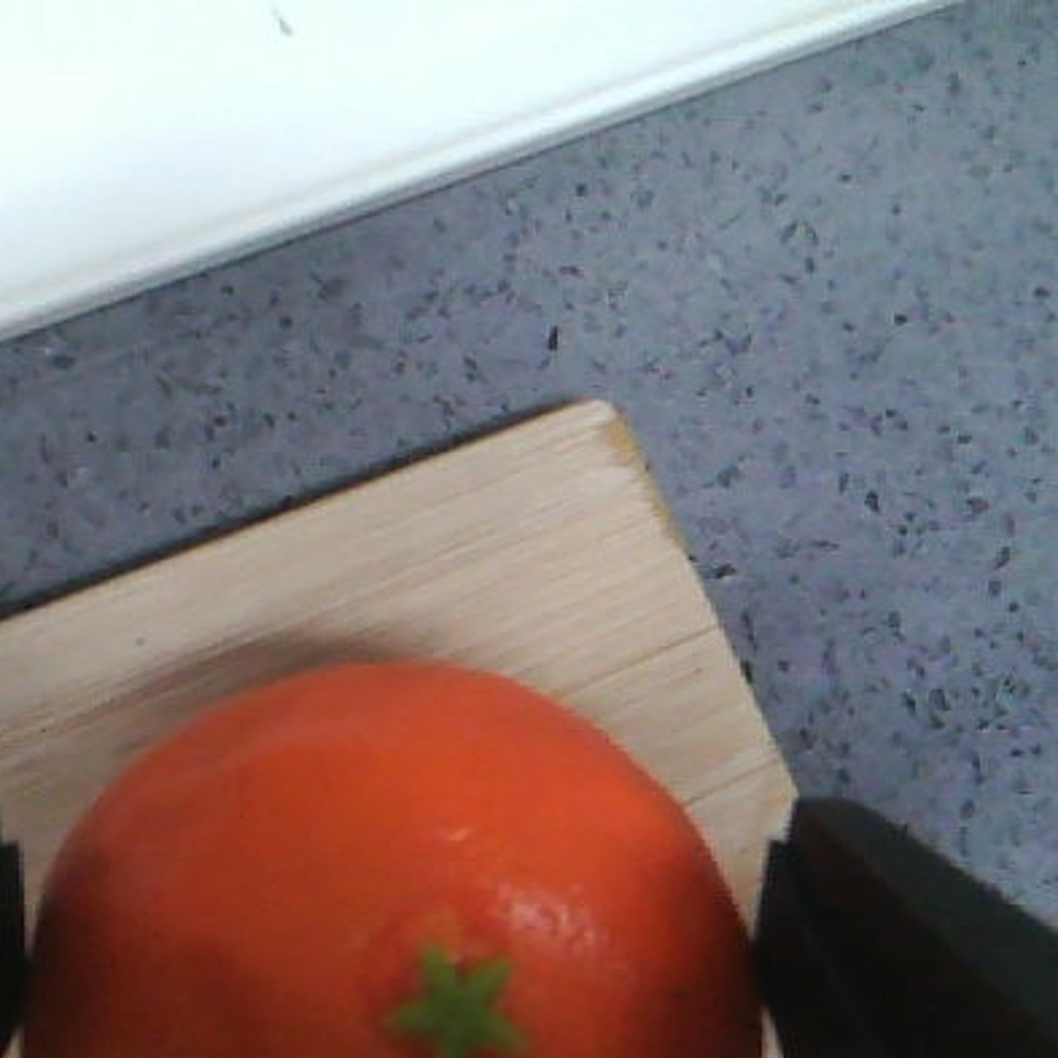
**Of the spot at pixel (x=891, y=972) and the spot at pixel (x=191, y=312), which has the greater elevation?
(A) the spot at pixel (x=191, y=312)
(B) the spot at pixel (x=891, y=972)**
(B) the spot at pixel (x=891, y=972)

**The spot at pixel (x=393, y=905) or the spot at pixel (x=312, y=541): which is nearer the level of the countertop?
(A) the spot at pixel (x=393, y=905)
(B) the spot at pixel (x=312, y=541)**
(B) the spot at pixel (x=312, y=541)

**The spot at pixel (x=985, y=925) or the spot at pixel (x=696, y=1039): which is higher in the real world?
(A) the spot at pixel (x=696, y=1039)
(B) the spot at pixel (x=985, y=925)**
(B) the spot at pixel (x=985, y=925)

